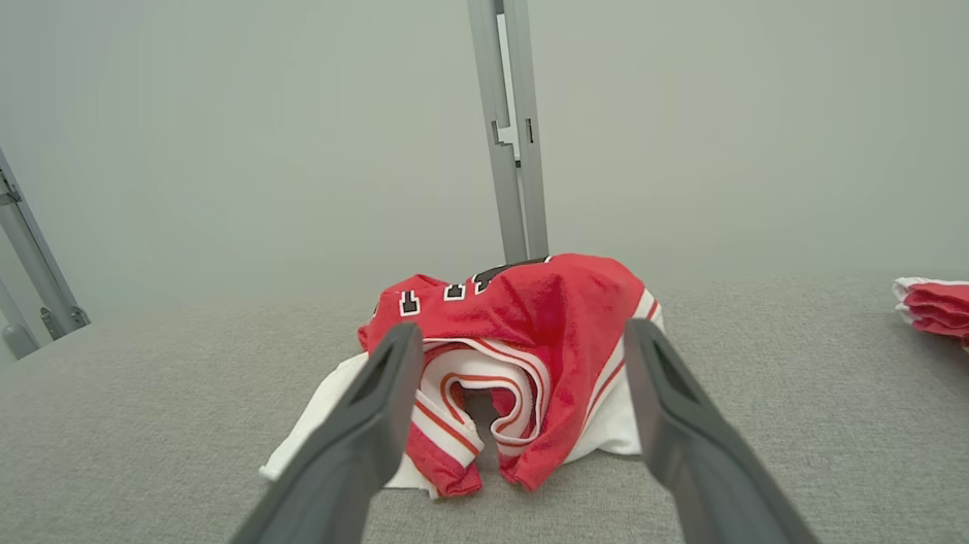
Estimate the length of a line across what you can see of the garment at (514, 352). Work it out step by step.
True size: about 12.5 cm
Endpoints: (502, 267), (533, 487)
Apparent size = sqrt((533 - 502)^2 + (487 - 267)^2) = 222 px
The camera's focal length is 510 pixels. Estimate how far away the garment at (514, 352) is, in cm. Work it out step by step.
Distance = focal length * true size / apparent size = 510 * 12.5 / 222 = 28.7 cm
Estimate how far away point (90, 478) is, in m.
0.337
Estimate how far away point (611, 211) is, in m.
0.794
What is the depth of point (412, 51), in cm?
75.5
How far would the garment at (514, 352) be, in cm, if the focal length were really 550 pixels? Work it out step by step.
Distance = focal length * true size / apparent size = 550 * 12.5 / 222 = 31.0 cm
